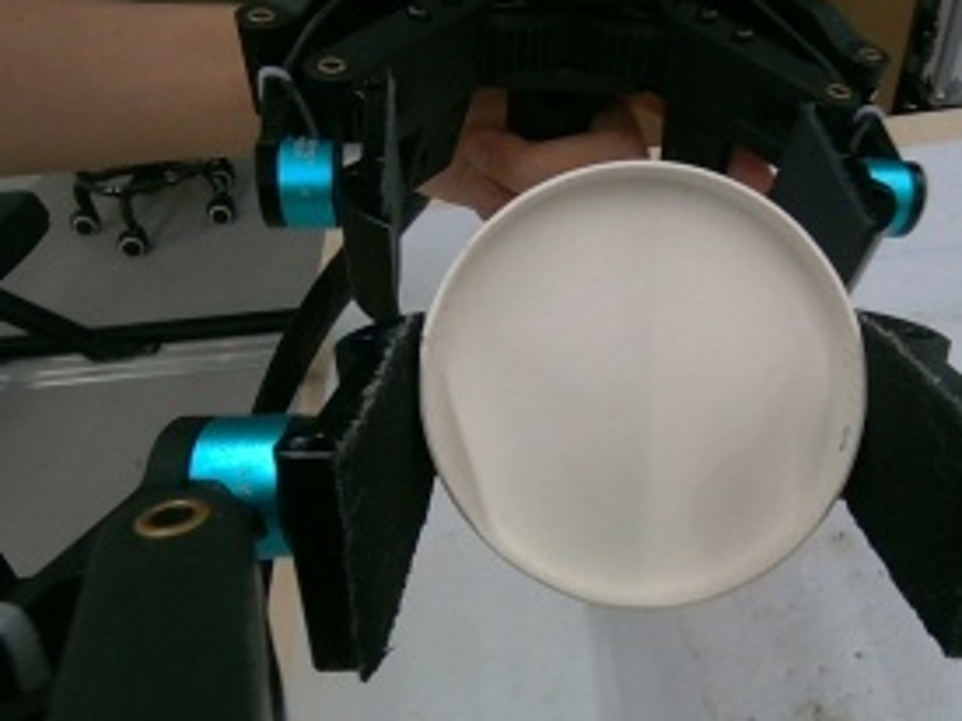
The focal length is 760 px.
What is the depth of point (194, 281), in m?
1.818
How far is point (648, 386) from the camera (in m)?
0.099
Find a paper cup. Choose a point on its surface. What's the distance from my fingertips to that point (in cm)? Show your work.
Where the fingertips would meet: pixel (633, 456), depth ≈ 11.2 cm
Paper cup: pixel (641, 379), depth ≈ 9.9 cm
Forward = object depth - fingertip depth = 9.9 - 11.2 = -1.3 cm
Right of the fingertips ≈ 0.0 cm
Down from the fingertips ≈ -1.1 cm
Distance = √(forward² + right² + down²) = √((-1.3)² + 0.0² + (-1.1)²) = 1.7 cm
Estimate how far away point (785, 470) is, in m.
0.098
